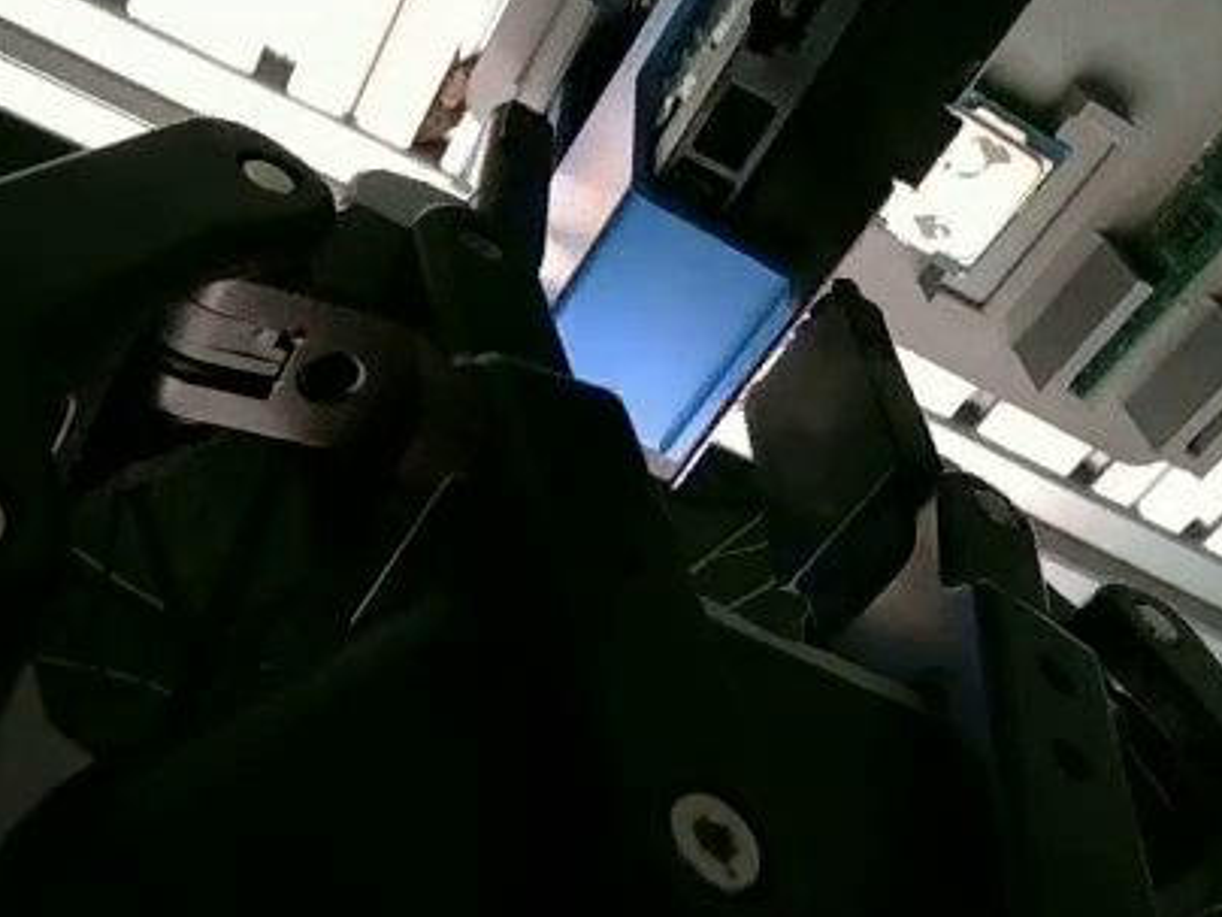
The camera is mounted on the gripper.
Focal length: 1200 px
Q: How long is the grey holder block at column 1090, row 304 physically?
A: 3.3 centimetres
